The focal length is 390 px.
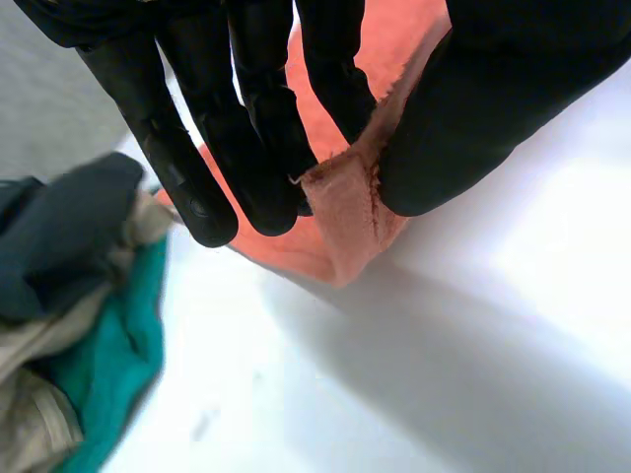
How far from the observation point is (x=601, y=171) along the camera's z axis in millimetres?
209

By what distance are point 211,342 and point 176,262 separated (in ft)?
0.370

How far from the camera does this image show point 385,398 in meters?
0.204

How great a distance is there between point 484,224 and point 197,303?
0.230 meters

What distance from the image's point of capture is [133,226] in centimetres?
38.7

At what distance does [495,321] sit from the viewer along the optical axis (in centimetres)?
19.5

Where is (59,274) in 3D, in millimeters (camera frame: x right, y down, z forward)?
(-204, 27, 305)

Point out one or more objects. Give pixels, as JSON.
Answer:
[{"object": "towel", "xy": [340, 232]}]

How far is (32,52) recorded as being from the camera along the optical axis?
0.587m

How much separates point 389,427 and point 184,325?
0.191 meters

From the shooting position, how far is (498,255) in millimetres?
210

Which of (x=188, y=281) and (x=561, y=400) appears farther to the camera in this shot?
(x=188, y=281)

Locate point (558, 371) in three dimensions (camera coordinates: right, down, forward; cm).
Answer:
(11.0, 6.0, 17.5)

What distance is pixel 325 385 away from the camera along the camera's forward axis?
22.5cm

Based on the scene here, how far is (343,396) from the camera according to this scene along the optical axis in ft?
0.710

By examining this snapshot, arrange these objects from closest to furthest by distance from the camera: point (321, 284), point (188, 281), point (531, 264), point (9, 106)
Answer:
1. point (531, 264)
2. point (321, 284)
3. point (188, 281)
4. point (9, 106)

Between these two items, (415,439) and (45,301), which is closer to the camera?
(415,439)

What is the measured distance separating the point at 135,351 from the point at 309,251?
0.173m
